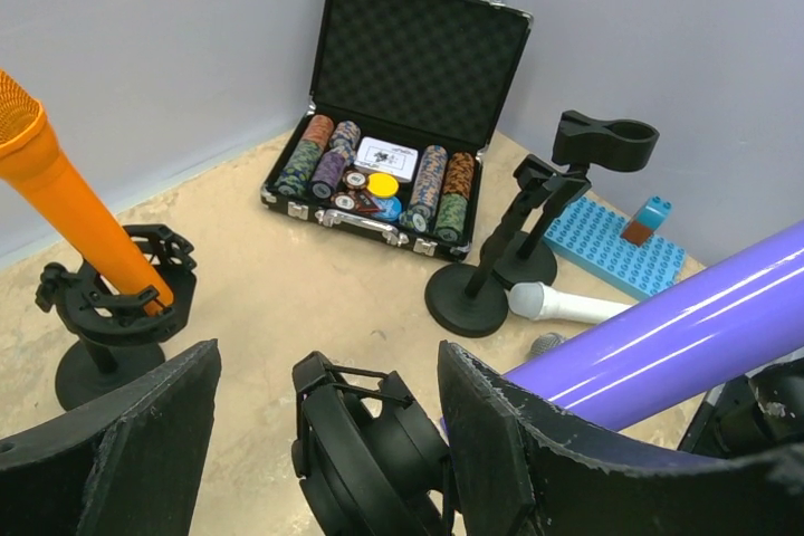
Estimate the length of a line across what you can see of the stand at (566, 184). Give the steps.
Actual size ≈ 24.1 cm
Edges: (495, 276), (617, 120)
Size in pixels = √((617 − 495)² + (276 − 120)²) = 198 px
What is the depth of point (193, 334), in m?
0.562
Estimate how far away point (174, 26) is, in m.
0.584
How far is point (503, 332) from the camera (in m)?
0.618
